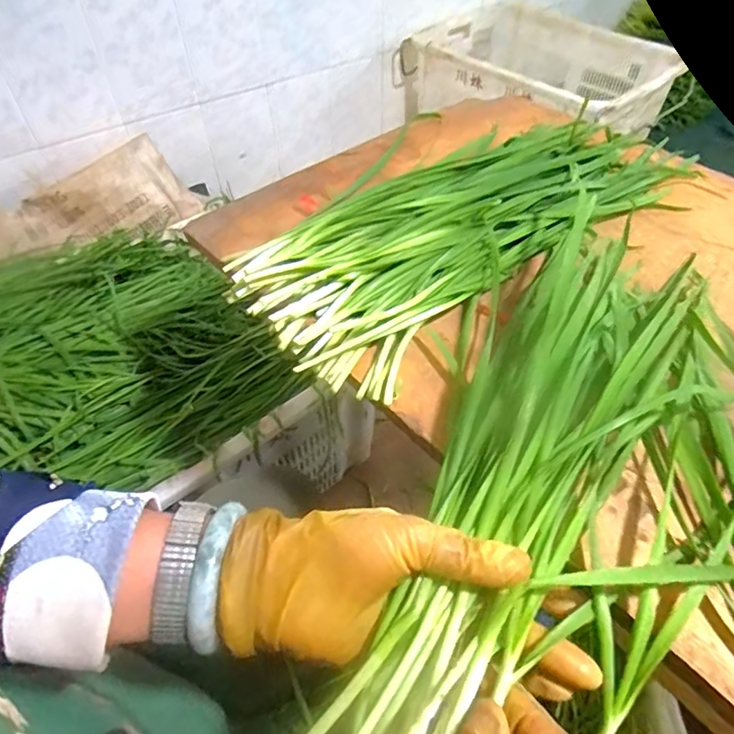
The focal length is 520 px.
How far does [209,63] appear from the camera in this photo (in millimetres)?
1265

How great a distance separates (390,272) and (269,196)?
189mm

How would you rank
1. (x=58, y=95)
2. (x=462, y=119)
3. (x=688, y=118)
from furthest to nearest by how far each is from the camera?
(x=688, y=118), (x=58, y=95), (x=462, y=119)

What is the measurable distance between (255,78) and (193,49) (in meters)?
0.168

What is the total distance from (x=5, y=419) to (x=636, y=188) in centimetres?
72.5

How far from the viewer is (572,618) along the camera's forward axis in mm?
250

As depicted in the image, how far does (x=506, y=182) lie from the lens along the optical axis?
467 millimetres

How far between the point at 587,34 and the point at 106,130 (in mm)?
1361

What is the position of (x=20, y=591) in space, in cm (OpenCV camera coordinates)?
(-14.9, 9.7, 22.3)

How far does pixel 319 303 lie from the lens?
39.8 cm

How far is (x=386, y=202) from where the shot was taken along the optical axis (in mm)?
439

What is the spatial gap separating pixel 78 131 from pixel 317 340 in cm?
117.1

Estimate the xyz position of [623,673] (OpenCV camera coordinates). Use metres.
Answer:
(0.120, 0.144, 0.243)

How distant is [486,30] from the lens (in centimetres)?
166.2

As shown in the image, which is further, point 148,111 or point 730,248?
point 148,111

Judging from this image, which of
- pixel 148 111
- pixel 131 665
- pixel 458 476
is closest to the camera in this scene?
pixel 458 476

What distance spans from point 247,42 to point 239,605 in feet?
4.669

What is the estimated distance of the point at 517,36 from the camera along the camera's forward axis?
168.6 centimetres

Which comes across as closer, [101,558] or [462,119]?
[101,558]

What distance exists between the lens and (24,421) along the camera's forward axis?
60.7cm

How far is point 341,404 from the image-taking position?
78.6 cm

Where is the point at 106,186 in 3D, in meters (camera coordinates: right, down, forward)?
(-0.591, -0.411, 1.176)

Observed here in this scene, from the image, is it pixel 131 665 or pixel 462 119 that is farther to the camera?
pixel 462 119
